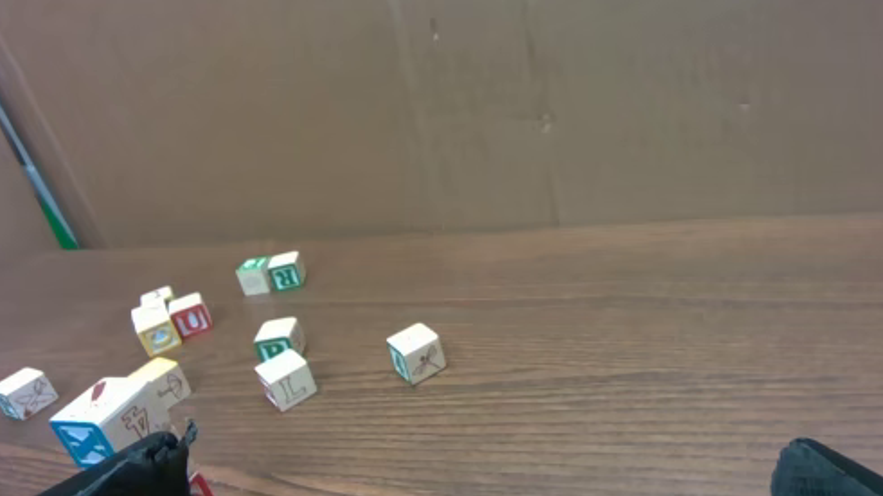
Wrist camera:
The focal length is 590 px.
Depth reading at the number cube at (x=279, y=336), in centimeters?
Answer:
47.5
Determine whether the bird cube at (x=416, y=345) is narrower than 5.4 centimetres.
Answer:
Yep
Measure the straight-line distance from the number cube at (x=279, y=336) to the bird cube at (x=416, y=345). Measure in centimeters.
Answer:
12.9
